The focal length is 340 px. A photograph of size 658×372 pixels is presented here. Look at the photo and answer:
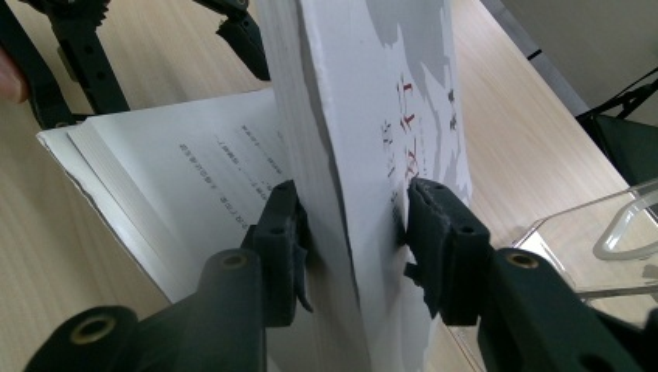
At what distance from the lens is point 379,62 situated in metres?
0.096

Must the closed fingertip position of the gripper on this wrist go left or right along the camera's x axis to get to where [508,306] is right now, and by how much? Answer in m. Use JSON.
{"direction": "right", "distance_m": 0.023}

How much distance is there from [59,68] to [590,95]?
1580 millimetres

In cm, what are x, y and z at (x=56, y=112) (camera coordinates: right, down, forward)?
(-10.9, -2.9, 13.4)

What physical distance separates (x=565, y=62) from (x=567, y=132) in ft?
3.901

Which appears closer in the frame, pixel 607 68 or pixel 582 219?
pixel 582 219

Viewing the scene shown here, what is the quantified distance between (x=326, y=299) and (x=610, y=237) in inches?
8.00

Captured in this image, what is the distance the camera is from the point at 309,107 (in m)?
0.078

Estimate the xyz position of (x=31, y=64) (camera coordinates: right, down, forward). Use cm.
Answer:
(-11.2, -4.6, 12.7)

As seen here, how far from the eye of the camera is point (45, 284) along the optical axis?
0.170 meters

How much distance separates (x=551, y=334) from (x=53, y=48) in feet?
0.966

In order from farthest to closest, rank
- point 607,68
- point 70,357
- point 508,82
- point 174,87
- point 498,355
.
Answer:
point 607,68 > point 508,82 > point 174,87 > point 498,355 > point 70,357

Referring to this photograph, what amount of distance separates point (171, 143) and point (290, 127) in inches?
3.78

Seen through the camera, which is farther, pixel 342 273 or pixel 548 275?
pixel 342 273

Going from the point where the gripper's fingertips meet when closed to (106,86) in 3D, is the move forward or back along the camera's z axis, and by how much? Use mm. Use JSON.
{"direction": "forward", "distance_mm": 30}

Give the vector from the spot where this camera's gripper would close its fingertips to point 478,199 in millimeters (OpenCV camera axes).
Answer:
(128, 6, 194)

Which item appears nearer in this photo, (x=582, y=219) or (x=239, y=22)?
(x=239, y=22)

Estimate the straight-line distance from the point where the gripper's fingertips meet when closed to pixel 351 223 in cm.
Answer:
3.1

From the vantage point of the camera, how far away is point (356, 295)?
0.085 m

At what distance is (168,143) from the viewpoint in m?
0.156

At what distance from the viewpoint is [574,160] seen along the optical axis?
38.9 cm

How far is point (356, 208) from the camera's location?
0.084 meters

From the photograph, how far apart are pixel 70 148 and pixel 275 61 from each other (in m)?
0.102

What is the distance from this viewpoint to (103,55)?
13.9 cm

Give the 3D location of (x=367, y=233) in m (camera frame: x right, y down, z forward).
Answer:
(0.010, 0.012, 0.088)

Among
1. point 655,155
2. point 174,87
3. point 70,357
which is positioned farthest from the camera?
point 655,155

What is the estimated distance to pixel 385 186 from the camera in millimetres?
97
